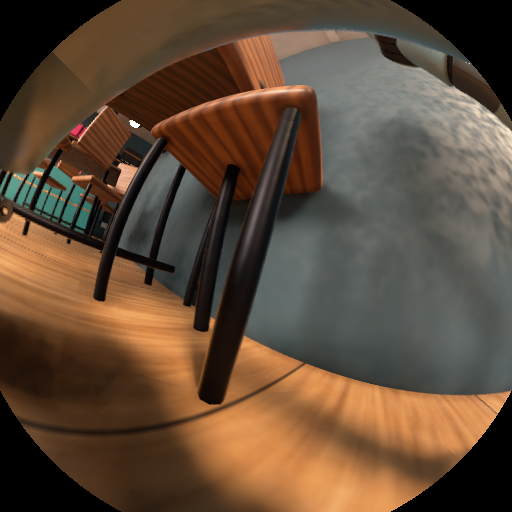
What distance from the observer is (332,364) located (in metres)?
0.312

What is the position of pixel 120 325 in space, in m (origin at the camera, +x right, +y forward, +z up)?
(-0.257, 0.242, -0.132)

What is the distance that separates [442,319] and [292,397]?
34.0cm

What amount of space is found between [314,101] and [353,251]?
329 millimetres

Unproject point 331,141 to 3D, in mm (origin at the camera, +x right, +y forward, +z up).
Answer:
(270, 488, 409)

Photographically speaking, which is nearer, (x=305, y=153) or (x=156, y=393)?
(x=156, y=393)

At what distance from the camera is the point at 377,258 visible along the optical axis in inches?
12.83

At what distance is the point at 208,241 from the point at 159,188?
1760mm

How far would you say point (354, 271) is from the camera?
1.155ft

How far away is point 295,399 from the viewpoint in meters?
0.192

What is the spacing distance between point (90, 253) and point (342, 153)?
148.5 centimetres

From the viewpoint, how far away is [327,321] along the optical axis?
1.165ft

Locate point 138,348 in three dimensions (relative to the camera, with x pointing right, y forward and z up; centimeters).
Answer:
(-18.5, 20.4, -14.6)

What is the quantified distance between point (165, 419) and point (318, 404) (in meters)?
0.207

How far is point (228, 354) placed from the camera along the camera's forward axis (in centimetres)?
16.0

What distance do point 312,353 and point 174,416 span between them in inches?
12.98

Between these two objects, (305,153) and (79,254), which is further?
(79,254)

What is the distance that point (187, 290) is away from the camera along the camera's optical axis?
2.034 ft

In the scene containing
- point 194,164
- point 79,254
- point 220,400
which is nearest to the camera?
point 220,400

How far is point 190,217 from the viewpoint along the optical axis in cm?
89.4

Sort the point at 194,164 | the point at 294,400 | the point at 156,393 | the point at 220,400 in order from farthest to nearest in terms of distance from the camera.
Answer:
the point at 194,164 → the point at 294,400 → the point at 220,400 → the point at 156,393

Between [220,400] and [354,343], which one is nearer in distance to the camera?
[220,400]

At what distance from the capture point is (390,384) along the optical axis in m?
0.216
